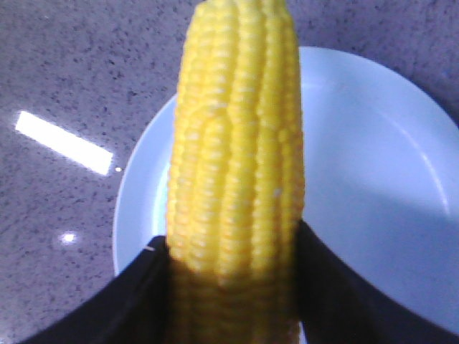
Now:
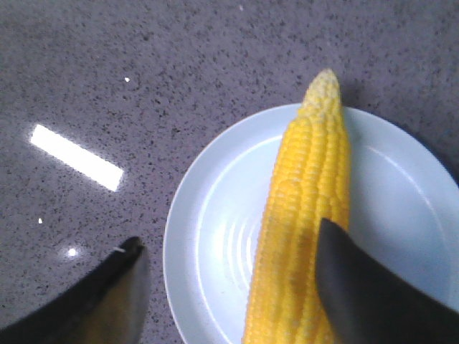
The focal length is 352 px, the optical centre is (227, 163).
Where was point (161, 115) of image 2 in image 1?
[116, 77]
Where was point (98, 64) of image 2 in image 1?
[47, 25]
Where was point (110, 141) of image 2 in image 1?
[60, 111]
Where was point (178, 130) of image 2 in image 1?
[134, 93]
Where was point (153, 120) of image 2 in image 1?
[107, 84]
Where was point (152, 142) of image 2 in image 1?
[105, 109]
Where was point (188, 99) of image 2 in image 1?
[145, 56]
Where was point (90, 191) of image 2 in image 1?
[38, 169]
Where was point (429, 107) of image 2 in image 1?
[424, 45]
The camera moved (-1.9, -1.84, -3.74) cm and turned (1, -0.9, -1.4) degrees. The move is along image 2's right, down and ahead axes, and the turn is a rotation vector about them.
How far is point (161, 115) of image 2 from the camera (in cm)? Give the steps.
Match in image 1: (116, 77)
Lens distortion: small
Without the rotation = (116, 77) rotated by (-1, 0.9, 1.4) degrees = (125, 81)
Shift in x = 125 − 161 = -36 px
Pixels from centre = 125 − 227 = -102 px
Depth = (focal length × move right − pixels from centre × move ahead) / shift = (352 × (-1.9) − (-102) × (-3.74)) / (-36) = (-668.8 − 381.48) / (-36) = -1050.28 / (-36) = 29.2 cm
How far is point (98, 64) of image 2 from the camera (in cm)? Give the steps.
Match in image 1: (47, 25)
Lens distortion: small
Without the rotation = (47, 25) rotated by (-1, 0.9, 1.4) degrees = (58, 29)
Shift in x = 58 − 98 = -40 px
Pixels from centre = 58 − 227 = -169 px
Depth = (focal length × move right − pixels from centre × move ahead) / shift = (352 × (-1.9) − (-169) × (-3.74)) / (-40) = (-668.8 − 632.06) / (-40) = -1300.86 / (-40) = 32.5 cm
